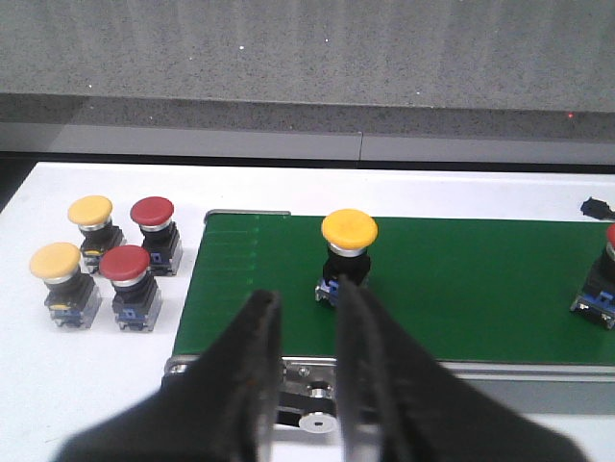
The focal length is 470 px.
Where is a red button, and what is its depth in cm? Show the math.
Location: (152, 211)
Edge pixels: (131, 211), (173, 211)
Span in pixels = 173 - 131 = 42 px
Real span: about 3.8 cm
Distance from the camera = focal length * real span / span in pixels = 470 * 3.8 / 42 = 42.5 cm
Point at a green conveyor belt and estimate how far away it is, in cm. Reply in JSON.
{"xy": [479, 289], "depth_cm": 37.8}
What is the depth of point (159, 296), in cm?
43.5
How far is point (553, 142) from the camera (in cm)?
59.5
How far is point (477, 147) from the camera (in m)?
0.60
